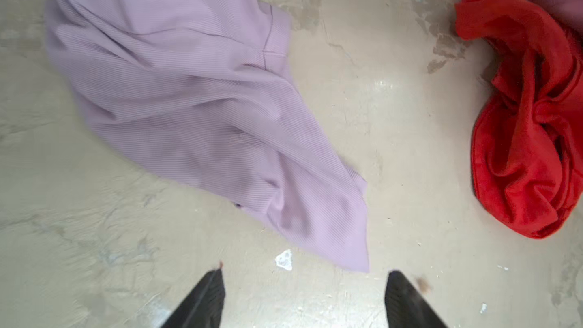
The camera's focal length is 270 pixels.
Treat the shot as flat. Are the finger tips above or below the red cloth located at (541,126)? Below
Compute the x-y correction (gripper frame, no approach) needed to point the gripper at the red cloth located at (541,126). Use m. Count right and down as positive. (0.274, 0.046)
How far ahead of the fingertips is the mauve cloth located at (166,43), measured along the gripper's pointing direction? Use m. 0.176
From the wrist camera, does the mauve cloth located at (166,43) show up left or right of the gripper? left
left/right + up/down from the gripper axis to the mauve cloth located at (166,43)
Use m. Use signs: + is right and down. (-0.113, -0.046)
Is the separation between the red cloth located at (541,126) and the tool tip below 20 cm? Nope
